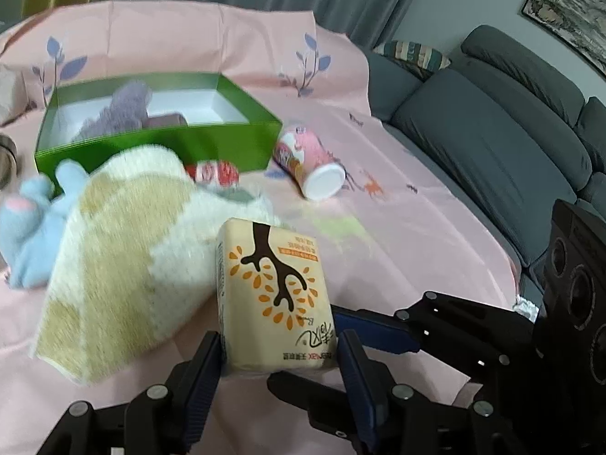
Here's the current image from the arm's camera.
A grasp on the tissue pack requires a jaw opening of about 2 in.
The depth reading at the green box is 9 in.
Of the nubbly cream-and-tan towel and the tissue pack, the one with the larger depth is the nubbly cream-and-tan towel.
